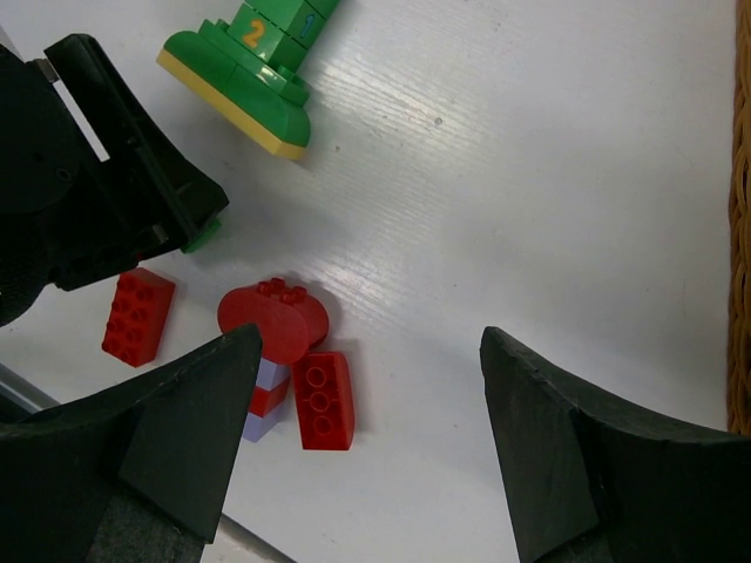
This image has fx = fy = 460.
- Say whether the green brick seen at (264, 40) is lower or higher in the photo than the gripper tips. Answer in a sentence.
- In the photo, the green brick seen at (264, 40) appears higher than the gripper tips.
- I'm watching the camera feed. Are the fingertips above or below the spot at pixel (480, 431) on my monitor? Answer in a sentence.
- In the picture, the fingertips are above the spot at pixel (480, 431).
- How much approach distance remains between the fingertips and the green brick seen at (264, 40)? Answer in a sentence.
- In the gripper's forward direction, the gap from the tips to the green brick seen at (264, 40) measures 181 mm.
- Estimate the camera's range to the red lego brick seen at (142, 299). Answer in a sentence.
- Relative to the camera, the red lego brick seen at (142, 299) sits at a depth of 313 mm.
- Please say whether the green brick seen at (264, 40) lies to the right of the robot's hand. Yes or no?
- no
